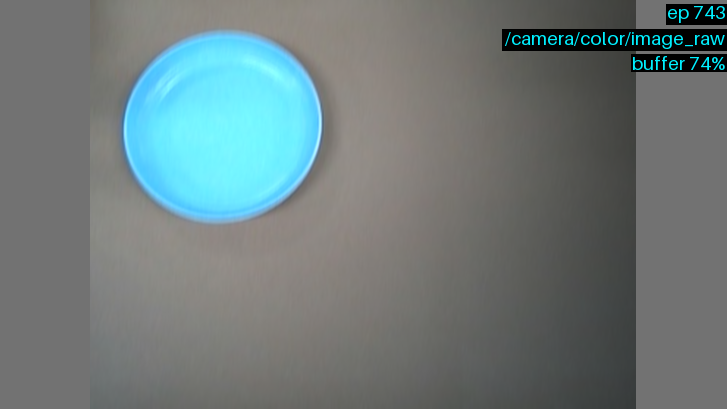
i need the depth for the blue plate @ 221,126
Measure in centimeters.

57.4 cm

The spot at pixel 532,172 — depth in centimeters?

59.8 cm

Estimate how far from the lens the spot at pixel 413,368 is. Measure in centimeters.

55.4 cm

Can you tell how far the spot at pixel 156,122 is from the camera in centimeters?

56.8 cm

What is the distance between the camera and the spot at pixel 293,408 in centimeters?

53.8 cm

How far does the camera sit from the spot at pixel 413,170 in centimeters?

58.8 cm

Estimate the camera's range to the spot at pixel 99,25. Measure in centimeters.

59.0 cm

